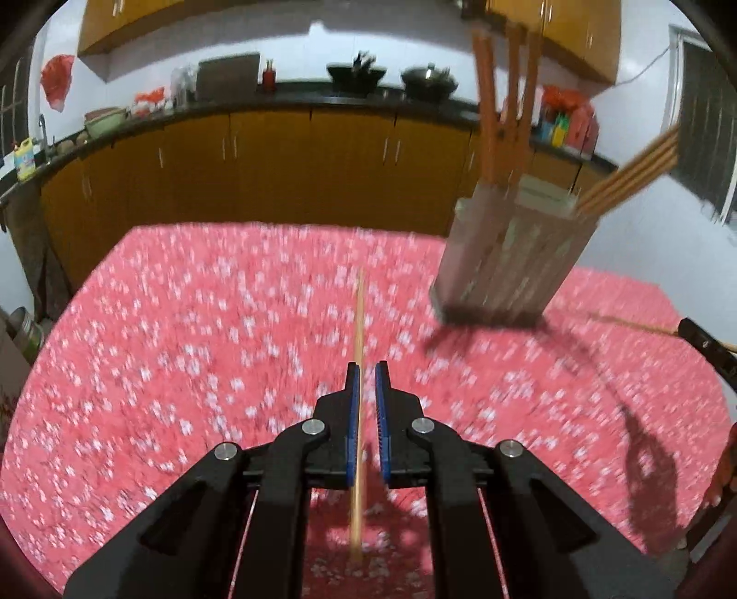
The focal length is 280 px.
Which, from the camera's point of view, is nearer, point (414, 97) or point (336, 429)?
point (336, 429)

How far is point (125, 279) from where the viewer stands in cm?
25.9

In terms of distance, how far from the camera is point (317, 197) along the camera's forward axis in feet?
4.324

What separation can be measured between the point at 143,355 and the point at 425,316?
0.278 metres

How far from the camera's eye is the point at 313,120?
1.057 m

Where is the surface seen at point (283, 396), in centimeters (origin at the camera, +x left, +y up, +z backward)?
(6.3, -7.3, -19.8)

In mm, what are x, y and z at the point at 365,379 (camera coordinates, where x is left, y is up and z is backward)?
(1, -64, -220)

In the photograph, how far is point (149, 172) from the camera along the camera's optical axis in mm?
1047

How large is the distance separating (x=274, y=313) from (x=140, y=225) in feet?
5.418

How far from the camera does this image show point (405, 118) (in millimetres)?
1086

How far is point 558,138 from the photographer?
1.402 m

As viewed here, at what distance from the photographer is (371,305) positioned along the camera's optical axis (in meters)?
0.283

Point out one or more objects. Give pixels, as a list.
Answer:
- thin pale wooden chopstick (359, 323)

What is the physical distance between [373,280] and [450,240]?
0.318ft

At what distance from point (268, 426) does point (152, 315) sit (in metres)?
0.176

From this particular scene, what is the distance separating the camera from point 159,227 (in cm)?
34.6

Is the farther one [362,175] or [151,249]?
[362,175]

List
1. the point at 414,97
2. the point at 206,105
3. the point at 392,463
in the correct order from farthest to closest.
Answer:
the point at 414,97
the point at 206,105
the point at 392,463
